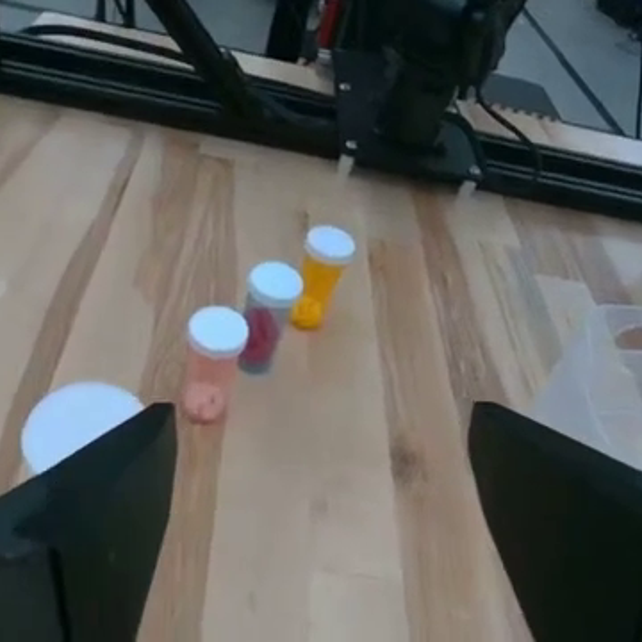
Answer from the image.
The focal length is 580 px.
### Putting the orange medicine bottle at (330, 248) and the white cap at (216, 329) in a lunchbox without changing their sideways order in the image, on which side does the white cap at (216, 329) end up: left or right?
left

### If motion from the white cap at (216, 329)'s position to the orange medicine bottle at (330, 248)'s position continued one more equal step, would it end up to the left or right of the orange medicine bottle at (330, 248)?
right

